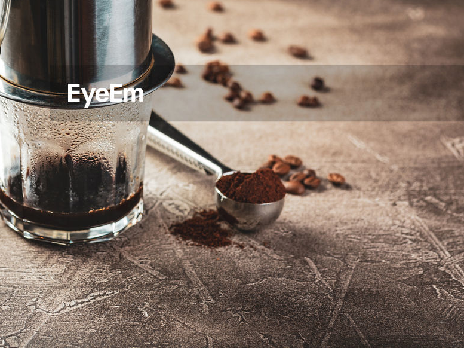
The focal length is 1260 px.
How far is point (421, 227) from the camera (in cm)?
54.9
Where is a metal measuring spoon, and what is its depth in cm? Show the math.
Position in the image: (215, 168)
Opposite edges: (150, 121), (265, 224)
Size in the image = √((265 - 150)² + (224 - 121)²) = 154 px
True size ≈ 6.9 cm
Distance from the camera = focal length · true size / size in the image = 1260 · 6.9 / 154 = 56.5 cm
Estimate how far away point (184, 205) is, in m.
0.558
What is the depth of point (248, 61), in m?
0.672
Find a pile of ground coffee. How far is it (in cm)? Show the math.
Position in the image: (252, 186)
Opposite edges: (217, 185), (286, 189)
Size in the image = √((286 - 217)² + (189 - 185)²) = 69 px
True size ≈ 2.9 cm
Distance from the camera = focal length · true size / size in the image = 1260 · 2.9 / 69 = 53.0 cm
